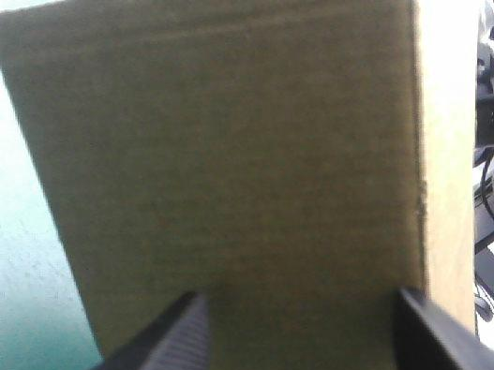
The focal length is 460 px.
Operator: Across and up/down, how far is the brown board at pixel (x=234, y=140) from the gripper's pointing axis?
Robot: Left 1.6 cm; up 4.7 cm
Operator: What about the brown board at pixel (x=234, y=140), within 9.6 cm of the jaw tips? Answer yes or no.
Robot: Yes
